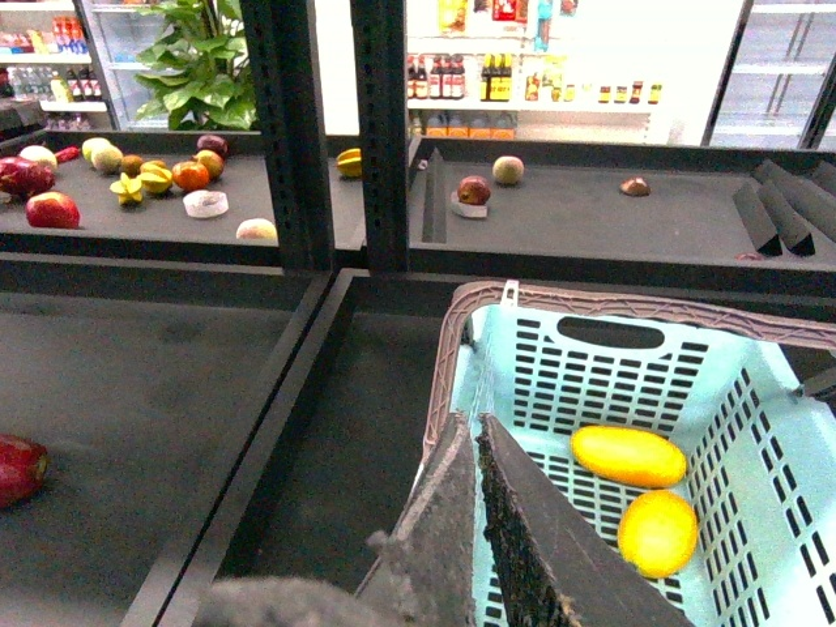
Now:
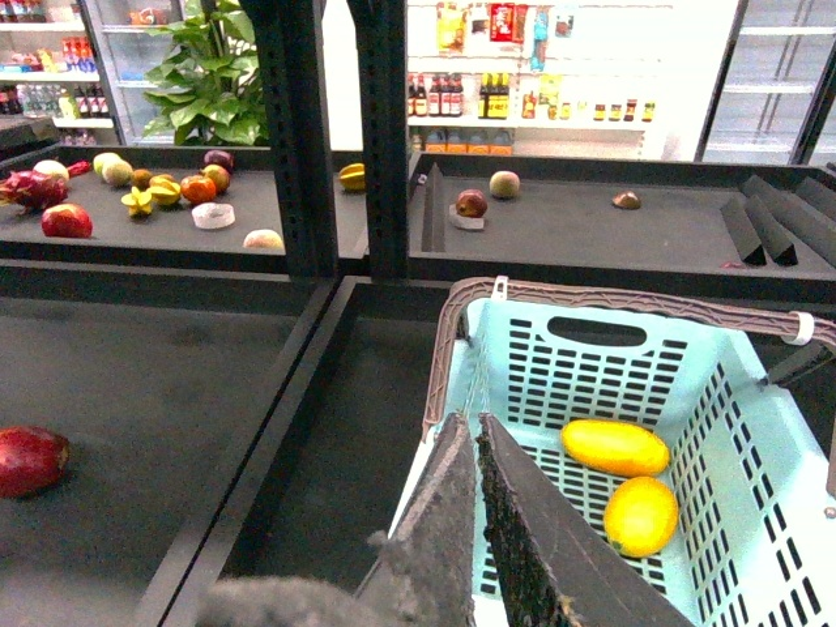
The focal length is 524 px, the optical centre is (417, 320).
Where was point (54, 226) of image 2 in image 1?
[39, 216]
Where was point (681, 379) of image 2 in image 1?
[700, 384]
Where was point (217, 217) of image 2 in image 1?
[209, 205]
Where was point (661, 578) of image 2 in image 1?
[680, 600]
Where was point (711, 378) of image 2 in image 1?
[734, 384]
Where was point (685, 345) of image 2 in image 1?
[705, 348]
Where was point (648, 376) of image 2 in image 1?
[665, 380]
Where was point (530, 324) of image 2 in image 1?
[539, 324]
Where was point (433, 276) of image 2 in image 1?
[434, 269]
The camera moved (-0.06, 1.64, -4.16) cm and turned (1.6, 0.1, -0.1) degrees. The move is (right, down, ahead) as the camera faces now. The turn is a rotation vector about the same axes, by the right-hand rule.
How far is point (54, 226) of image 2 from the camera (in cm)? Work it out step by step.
Same point in image 1: (39, 216)
Lens distortion: small
Without the rotation = (39, 216) rotated by (-1.6, -0.1, 0.1) degrees = (40, 230)
Disparity in x = 40 - 54 = -14 px
Pixels from centre = 40 - 417 = -377 px
Depth = (focal length * move right - pixels from centre * move ahead) / disparity = (524 * (-0.06) - (-377) * (-4.16)) / (-14) = (-31.44 - 1568.32) / (-14) = -1599.76 / (-14) = 114.3 cm
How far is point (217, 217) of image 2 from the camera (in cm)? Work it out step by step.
Same point in image 1: (209, 205)
Lens distortion: small
Without the rotation = (209, 205) rotated by (-1.6, -0.1, 0.1) degrees = (209, 220)
Disparity in x = 209 - 217 = -8 px, too small to triangulate
Depth ≈ 127.5 cm
